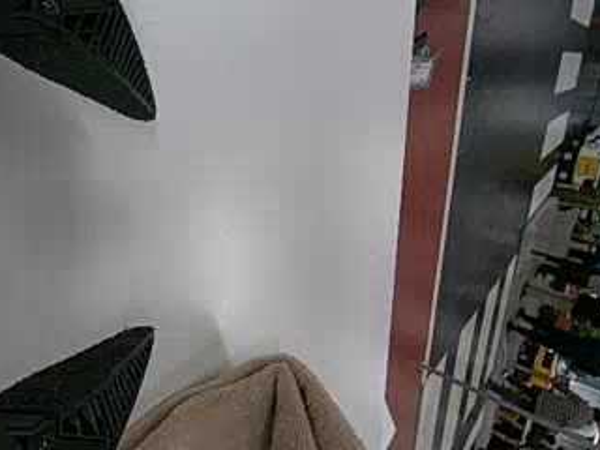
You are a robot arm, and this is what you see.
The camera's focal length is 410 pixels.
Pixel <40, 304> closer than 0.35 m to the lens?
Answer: Yes.
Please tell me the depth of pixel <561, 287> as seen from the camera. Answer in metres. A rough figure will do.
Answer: 6.39 m.
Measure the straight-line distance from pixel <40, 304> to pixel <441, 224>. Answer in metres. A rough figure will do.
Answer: 2.93 m.
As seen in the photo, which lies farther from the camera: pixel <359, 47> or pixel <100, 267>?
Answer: Pixel <359, 47>.
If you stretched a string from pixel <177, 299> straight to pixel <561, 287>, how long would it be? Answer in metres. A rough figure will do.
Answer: 7.59 m.
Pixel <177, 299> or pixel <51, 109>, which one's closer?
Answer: Pixel <51, 109>.
